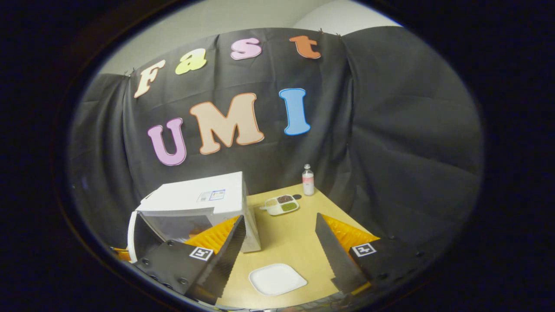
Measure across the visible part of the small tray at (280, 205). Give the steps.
Physical size ≈ 17.2 cm
Edges: (262, 209), (296, 201)
Size in the image = sqrt((296 - 262)^2 + (209 - 201)^2) = 35 px
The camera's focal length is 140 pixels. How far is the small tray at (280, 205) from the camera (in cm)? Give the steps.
Depth = focal length * physical size / size in the image = 140 * 17.2 / 35 = 68.8 cm
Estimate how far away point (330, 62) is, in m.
0.67
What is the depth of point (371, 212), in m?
0.76
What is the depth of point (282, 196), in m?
0.73
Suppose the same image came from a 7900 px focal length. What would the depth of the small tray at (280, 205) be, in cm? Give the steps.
Depth = focal length * physical size / size in the image = 7900 * 17.2 / 35 = 3882.3 cm
